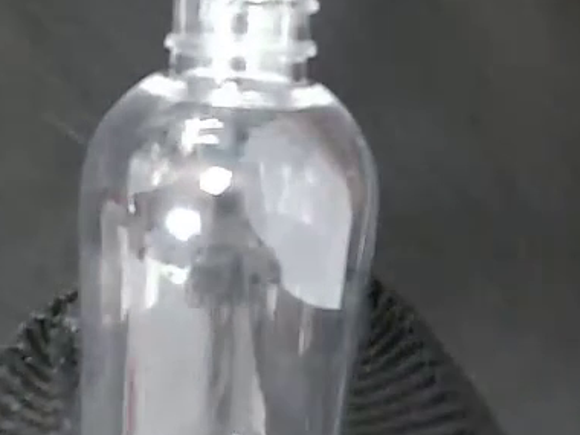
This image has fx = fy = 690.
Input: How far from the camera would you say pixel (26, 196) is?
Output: 15.1 centimetres
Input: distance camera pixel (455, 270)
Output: 16.8 centimetres
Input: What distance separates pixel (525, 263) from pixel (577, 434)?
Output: 5.6 centimetres
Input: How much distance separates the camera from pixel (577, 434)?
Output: 19.5 centimetres
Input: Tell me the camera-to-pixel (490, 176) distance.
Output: 16.1 centimetres
